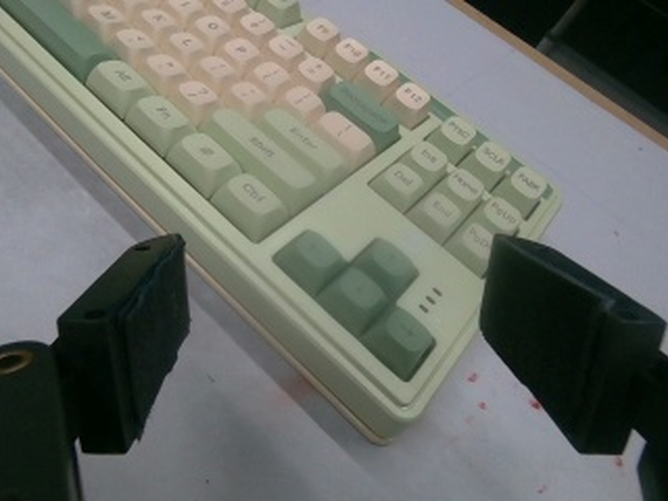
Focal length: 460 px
**Work out how much farther the spot at column 353, row 230 lies from the camera than the spot at column 385, row 479 does. [millimeters] No need to be exact.**
26 millimetres

**Work out how much farther the spot at column 163, row 216 lies from the camera than the spot at column 78, row 314 does. [millimeters] No need to be exact.**
89 millimetres

**Work out how much farther the spot at column 149, row 46 lies from the camera than the spot at column 627, row 347 does. [millimeters] No need to be exact.**
106 millimetres

**Work out how much farther the spot at column 646, row 72 lies from the camera than the green arrow keys at column 358, row 289 does. [millimeters] No need to be exact.**
1242 millimetres

**The spot at column 385, row 479 and the green arrow keys at column 358, row 289: distance, in millimeters? No need to be exact.**
60 millimetres

**What is the true 3D distance from the spot at column 627, row 347 to the spot at column 353, row 230, in millimeters? No need to be exact.**
105 millimetres

